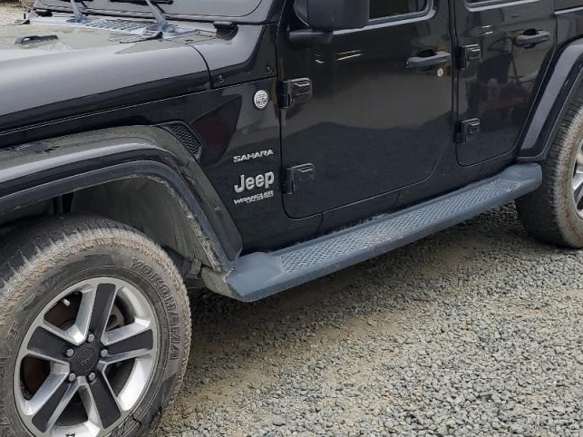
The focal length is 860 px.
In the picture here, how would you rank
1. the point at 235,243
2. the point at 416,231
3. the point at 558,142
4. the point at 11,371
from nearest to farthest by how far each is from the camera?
1. the point at 11,371
2. the point at 235,243
3. the point at 416,231
4. the point at 558,142

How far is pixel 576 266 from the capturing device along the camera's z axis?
4790mm

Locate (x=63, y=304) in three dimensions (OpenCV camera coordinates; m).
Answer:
(-0.75, 0.28, 2.80)

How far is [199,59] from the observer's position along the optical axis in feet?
10.0

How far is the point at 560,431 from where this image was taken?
10.8 ft

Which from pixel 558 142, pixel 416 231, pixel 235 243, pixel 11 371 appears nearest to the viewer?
pixel 11 371

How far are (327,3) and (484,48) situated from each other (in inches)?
49.9

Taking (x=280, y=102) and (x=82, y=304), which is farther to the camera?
(x=280, y=102)

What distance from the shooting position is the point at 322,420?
329cm

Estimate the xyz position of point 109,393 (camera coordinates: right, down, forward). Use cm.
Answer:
(-60, 58, 287)

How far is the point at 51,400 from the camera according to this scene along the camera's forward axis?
2.74 metres

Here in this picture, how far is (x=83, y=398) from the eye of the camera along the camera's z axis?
282cm

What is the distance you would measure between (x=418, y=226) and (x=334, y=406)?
3.07ft

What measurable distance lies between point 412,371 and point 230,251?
98 centimetres

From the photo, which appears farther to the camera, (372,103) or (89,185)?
(372,103)

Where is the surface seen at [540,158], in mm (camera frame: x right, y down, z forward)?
(1246, -313, 4552)

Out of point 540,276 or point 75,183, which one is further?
point 540,276

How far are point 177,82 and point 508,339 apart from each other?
1.93 meters

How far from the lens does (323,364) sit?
3.70 m

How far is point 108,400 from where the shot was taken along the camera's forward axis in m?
2.87

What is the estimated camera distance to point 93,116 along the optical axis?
9.15 ft

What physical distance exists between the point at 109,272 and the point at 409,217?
165 cm

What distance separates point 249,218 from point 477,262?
191cm
